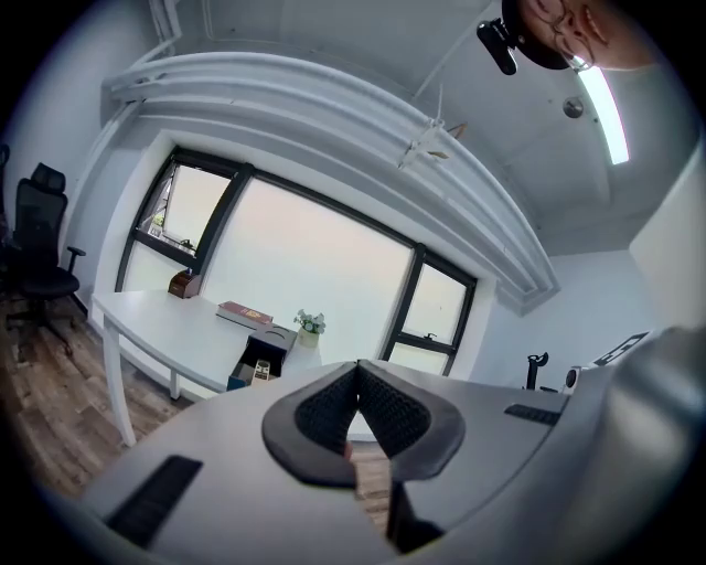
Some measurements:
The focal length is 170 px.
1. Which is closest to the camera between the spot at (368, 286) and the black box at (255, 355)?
The black box at (255, 355) is closer to the camera.
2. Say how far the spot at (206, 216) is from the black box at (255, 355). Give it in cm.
I'd say 132 cm.
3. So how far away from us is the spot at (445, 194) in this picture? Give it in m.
That's 1.06 m.
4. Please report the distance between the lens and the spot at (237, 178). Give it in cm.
104 cm from the camera.
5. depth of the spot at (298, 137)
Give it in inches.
37 in.
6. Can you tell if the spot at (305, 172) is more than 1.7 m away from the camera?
no
